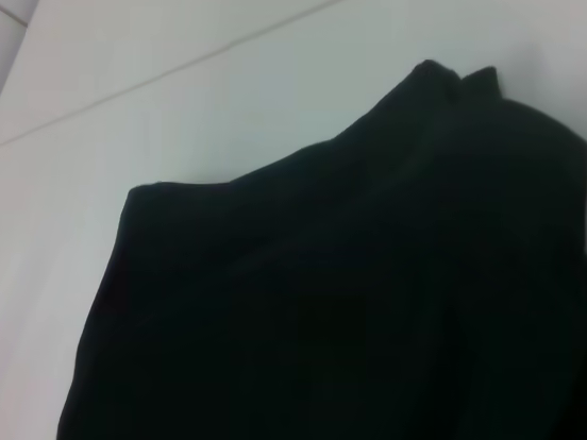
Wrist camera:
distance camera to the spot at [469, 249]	239mm
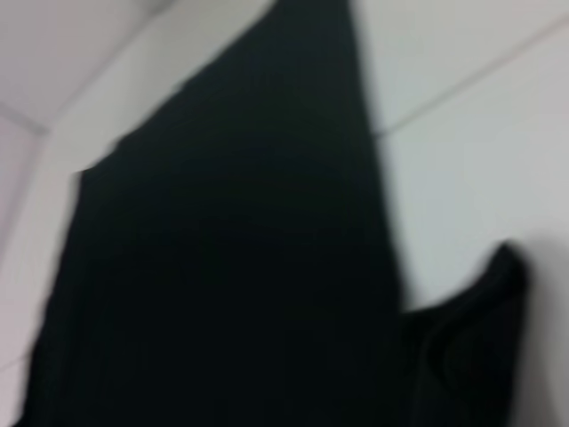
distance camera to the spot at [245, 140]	494mm
